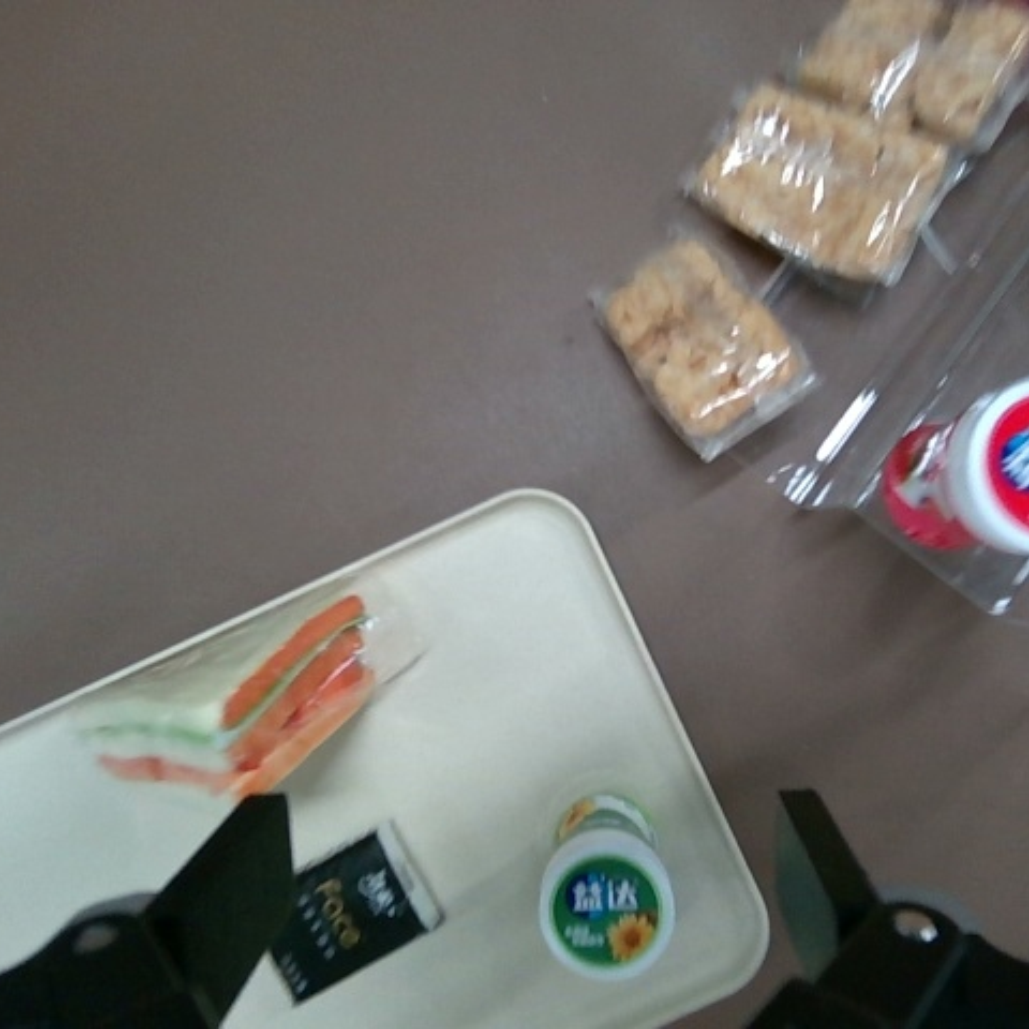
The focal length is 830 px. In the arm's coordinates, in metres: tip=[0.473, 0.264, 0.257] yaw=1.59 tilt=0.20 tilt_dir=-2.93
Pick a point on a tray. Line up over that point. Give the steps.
Tray: pixel (532, 706)
Where the gripper would land: (597, 655)
Gap right in the picture ≈ -0.033 m
Gap up in the picture ≈ -0.025 m
Picture right, in the arm's axes = (cos(yaw), sin(yaw)) = (cos(1.59), sin(1.59)) = (-0.019, 1.000)
Picture up, in the arm's axes = (-sin(yaw), cos(yaw)) = (-1.000, -0.019)
Move = gap right * picture right + gap up * picture up = -0.033 * (-0.019, 1.000) + (-0.025) * (-1.000, -0.019) = (0.026, -0.033) m
Goal = tip + move = (0.473, 0.264) + (0.026, -0.033) = (0.499, 0.231) m
Length of the move = sqrt(0.026^2 + (-0.033)^2) = 0.042 m
Already lined up (within 0.02 m)? 0.042 >= 0.02, so no
